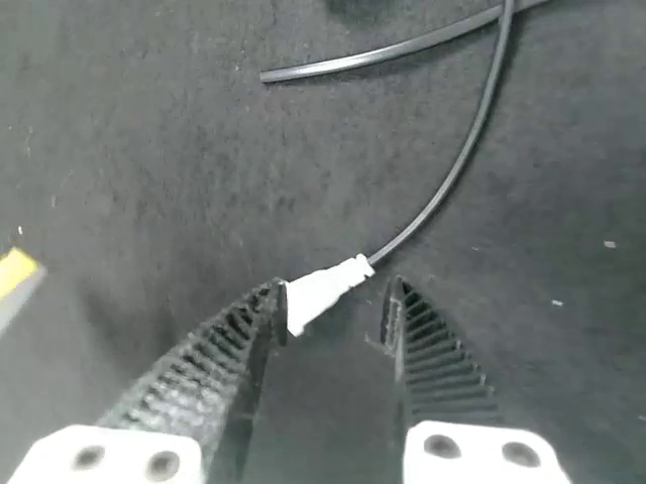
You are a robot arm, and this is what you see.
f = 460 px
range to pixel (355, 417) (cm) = 19.0
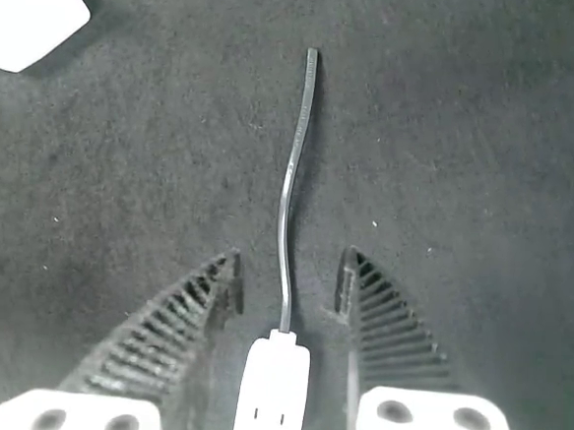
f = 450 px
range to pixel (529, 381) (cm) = 20.7
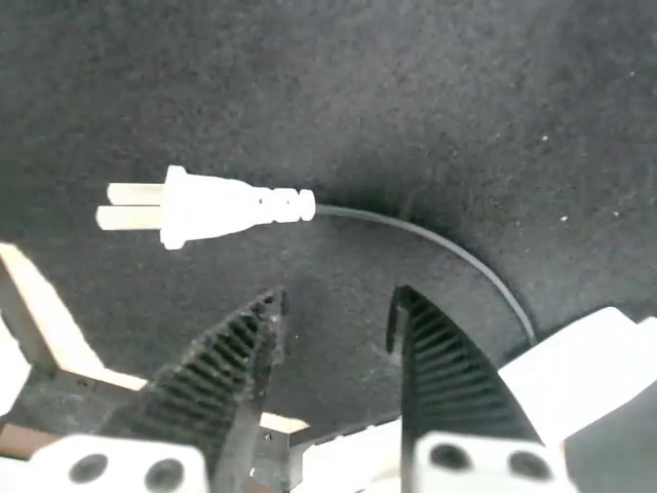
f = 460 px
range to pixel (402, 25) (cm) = 10.5
